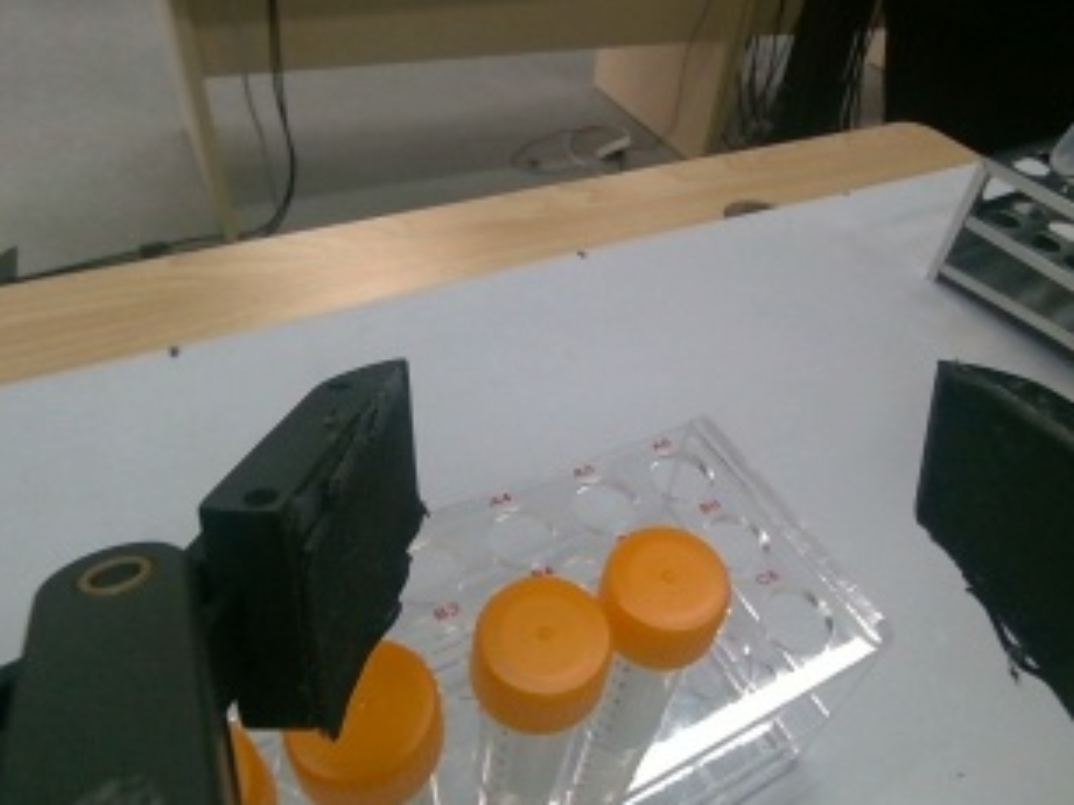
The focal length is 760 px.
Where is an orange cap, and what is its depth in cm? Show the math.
Position in the image: (543, 638)
Endpoints: (531, 733), (550, 577)
Apparent span = √((550 - 531)² + (733 - 577)²) = 157 px
True span ≈ 2.2 cm
Depth = focal length · true span / apparent span = 760 · 2.2 / 157 = 10.6 cm
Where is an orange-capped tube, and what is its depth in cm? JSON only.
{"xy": [666, 582], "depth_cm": 12.1}
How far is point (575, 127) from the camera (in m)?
2.149
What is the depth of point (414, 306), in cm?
35.7
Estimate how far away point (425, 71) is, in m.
2.317
